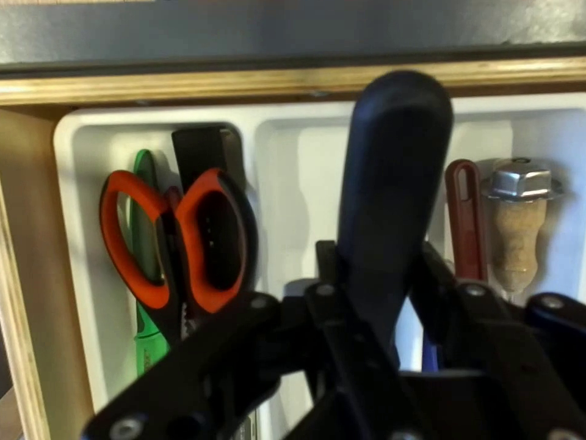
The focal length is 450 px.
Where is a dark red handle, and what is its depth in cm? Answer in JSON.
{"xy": [466, 227], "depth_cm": 26.1}
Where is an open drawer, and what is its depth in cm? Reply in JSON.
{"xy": [38, 244], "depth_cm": 21.6}
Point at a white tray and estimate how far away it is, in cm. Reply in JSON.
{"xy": [298, 113], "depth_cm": 22.7}
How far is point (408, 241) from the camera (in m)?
0.142
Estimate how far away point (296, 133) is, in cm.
26.7
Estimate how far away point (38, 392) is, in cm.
21.4
